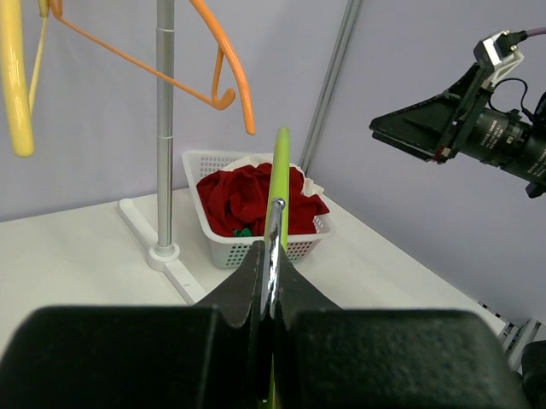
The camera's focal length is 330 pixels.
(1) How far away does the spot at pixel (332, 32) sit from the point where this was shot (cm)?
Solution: 89.5 centimetres
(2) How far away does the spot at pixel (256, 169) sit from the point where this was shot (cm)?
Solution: 68.4 centimetres
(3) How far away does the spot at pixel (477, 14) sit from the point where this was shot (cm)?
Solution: 68.7 centimetres
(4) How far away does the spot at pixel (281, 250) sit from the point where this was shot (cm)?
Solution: 13.0 centimetres
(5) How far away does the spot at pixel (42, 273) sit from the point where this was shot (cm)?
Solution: 53.7 centimetres
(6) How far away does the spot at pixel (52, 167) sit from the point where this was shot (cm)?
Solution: 62.0 centimetres
